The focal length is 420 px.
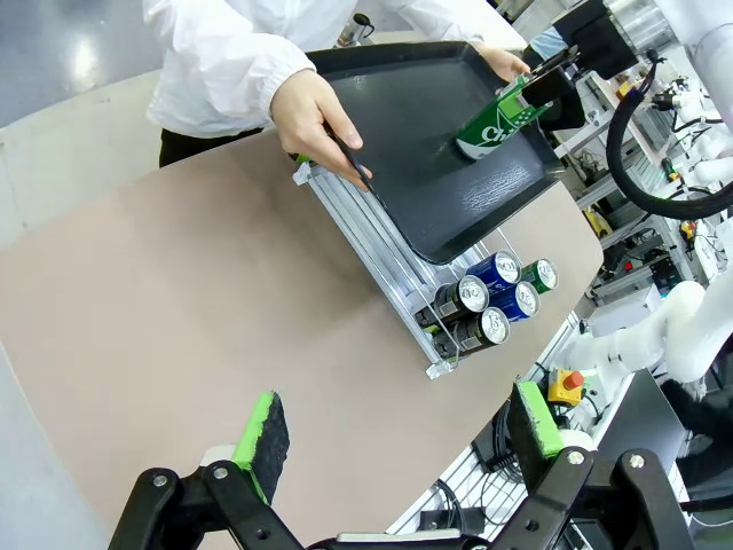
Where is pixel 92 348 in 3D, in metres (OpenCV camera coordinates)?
(-0.326, 0.082, 0.415)

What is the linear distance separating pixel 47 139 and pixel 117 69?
0.468 m

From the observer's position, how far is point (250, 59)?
0.391 m

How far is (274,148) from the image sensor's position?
0.628 m

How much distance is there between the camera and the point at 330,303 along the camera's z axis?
58.2 cm

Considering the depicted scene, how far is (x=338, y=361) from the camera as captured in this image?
1.831 feet

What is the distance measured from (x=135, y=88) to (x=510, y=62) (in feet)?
5.107

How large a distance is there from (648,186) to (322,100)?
2178 millimetres

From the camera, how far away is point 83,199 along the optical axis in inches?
48.03

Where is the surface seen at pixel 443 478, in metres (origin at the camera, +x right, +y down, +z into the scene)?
(0.148, 0.380, 0.726)

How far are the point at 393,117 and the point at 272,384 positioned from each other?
37.2 centimetres

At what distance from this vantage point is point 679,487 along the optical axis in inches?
38.88

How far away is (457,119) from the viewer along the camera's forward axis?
0.559 meters

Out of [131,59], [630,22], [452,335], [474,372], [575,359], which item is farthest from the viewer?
[131,59]

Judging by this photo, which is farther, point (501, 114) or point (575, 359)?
point (575, 359)

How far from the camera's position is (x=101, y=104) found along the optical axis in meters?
1.358

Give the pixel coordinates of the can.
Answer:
(493, 115)

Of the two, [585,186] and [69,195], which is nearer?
[69,195]
